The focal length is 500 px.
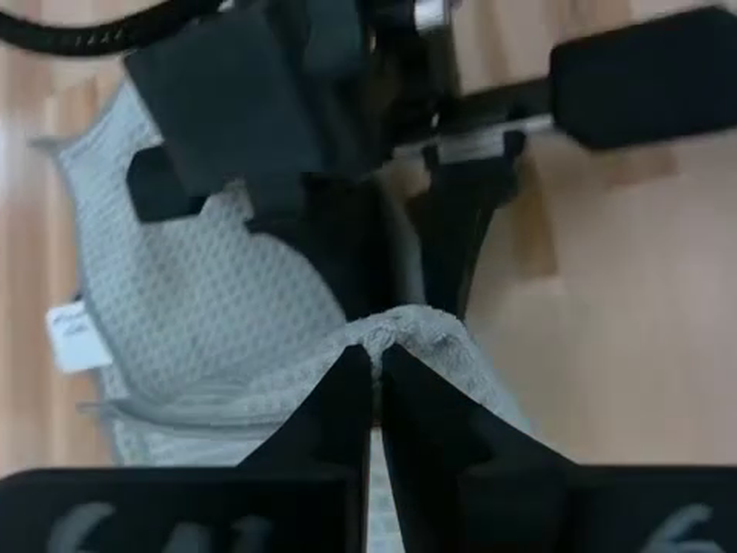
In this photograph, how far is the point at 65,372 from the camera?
264 mm

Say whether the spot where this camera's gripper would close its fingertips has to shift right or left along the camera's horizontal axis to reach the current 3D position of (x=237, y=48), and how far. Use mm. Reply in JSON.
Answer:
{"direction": "left", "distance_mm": 27}

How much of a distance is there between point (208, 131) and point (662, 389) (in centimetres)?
16.2

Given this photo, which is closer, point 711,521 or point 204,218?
point 711,521

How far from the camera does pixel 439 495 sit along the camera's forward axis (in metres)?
0.07

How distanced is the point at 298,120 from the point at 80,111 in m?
0.26

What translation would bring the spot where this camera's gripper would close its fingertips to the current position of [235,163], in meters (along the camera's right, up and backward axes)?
(-0.032, 0.047, -0.005)

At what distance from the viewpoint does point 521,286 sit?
191 millimetres

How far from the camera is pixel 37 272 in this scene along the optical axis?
28.3cm

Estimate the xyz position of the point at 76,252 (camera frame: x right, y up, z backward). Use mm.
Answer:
(-170, 14, -273)

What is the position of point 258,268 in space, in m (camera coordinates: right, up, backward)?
(-0.051, 0.004, -0.228)

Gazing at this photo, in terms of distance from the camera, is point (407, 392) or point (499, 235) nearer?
point (407, 392)

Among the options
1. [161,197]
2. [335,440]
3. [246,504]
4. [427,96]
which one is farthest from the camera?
[161,197]

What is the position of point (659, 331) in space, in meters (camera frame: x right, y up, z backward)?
(0.097, -0.018, -0.174)

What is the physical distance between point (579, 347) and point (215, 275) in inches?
6.26

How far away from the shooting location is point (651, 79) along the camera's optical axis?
0.12 metres

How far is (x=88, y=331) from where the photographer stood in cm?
25.2

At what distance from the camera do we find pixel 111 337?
247 mm

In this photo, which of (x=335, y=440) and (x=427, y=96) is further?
(x=427, y=96)

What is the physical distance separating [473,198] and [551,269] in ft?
0.17

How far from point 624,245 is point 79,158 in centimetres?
28.3

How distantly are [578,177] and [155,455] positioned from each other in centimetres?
22.0

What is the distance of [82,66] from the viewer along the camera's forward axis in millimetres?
293

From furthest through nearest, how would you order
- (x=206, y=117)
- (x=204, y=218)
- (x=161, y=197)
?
(x=204, y=218)
(x=161, y=197)
(x=206, y=117)

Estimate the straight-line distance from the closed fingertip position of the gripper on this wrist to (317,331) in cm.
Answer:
10.6

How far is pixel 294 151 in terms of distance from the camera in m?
0.11

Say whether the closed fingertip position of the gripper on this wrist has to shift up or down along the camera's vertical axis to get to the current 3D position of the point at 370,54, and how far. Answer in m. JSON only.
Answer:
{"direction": "up", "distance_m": 0.065}
